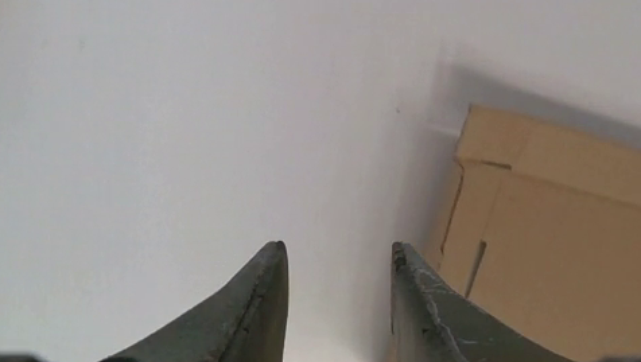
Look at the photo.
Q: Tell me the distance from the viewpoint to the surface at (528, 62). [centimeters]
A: around 29.8 centimeters
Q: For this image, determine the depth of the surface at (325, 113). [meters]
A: around 0.283 meters
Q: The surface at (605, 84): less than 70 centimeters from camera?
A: yep
